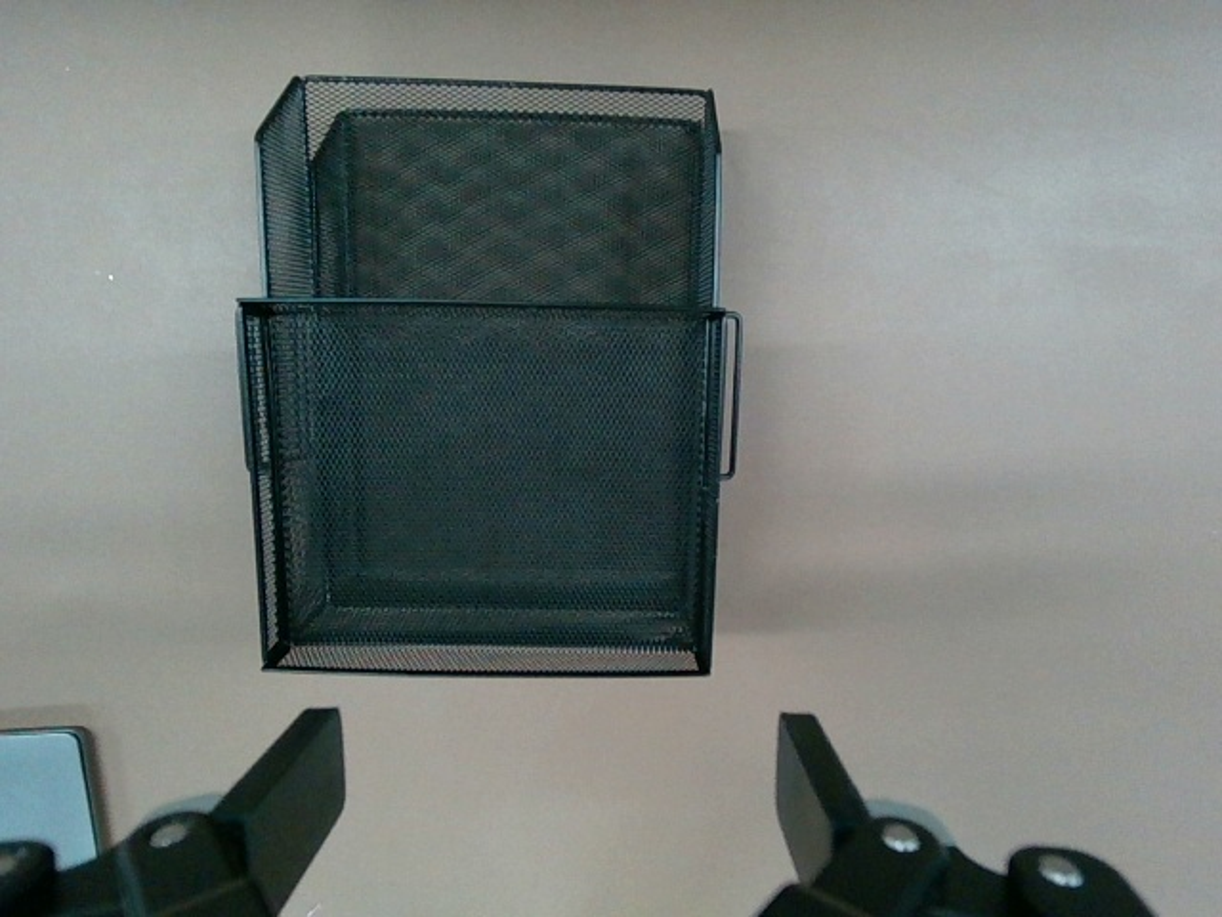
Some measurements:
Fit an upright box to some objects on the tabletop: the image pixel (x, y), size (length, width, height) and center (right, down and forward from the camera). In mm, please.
black metal mesh basket: [489, 356]; [353, 260, 140]; [-66, -57, 456] mm

